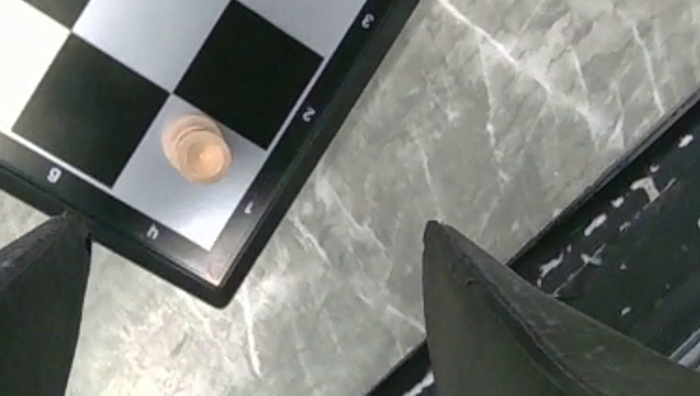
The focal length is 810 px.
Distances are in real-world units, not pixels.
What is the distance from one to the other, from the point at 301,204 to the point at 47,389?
0.14m

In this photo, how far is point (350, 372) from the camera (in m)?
0.27

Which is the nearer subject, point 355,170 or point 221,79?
point 221,79

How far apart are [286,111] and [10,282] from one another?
5.20 inches

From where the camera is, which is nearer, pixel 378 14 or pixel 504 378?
pixel 504 378

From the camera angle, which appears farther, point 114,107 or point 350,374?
point 350,374

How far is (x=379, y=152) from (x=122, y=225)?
0.274 feet

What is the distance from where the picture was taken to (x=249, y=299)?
0.26 meters

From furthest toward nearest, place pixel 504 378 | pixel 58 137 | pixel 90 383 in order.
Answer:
pixel 90 383, pixel 58 137, pixel 504 378

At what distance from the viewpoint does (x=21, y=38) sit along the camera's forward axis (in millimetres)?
206

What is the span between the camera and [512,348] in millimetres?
93

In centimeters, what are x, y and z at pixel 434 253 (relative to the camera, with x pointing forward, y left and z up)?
(13.9, -1.4, -0.9)

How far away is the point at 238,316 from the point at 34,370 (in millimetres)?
141

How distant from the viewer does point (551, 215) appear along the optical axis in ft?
0.91

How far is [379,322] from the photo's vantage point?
0.882 ft

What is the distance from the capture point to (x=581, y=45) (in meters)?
0.27

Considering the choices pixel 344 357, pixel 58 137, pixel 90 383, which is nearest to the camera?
pixel 58 137

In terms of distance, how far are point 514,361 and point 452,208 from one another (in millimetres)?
177

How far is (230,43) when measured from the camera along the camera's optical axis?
221 mm

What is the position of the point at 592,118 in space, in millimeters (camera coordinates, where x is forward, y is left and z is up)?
(274, -80, 27)

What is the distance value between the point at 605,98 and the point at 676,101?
0.088 ft

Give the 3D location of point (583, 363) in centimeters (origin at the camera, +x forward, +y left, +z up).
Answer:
(8.5, -2.3, -1.7)

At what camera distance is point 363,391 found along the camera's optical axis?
27.2cm
